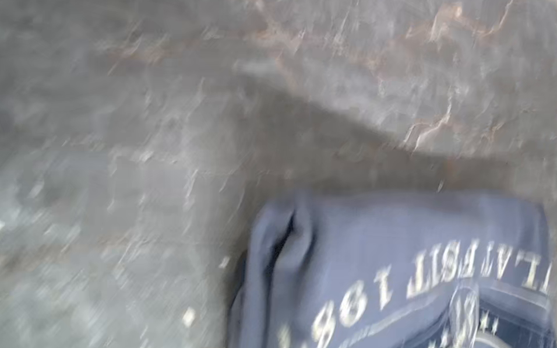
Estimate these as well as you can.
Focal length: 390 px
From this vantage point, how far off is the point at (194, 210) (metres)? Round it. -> I'd say 0.17 metres.
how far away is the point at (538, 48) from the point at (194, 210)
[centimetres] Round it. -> About 29 centimetres apart.
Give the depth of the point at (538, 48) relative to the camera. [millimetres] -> Looks like 297 millimetres.
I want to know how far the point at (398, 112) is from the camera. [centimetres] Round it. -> About 23 centimetres from the camera.
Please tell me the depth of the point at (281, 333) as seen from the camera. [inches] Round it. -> Somewhere near 6 inches.
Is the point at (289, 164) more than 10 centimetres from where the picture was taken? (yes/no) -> yes
